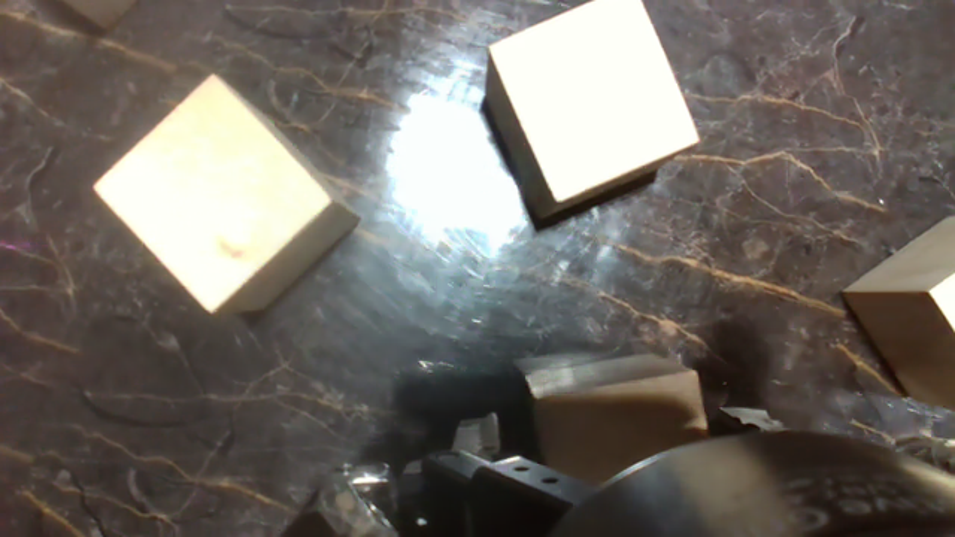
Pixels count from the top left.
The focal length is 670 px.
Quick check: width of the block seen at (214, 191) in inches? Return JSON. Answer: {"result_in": 2.4}
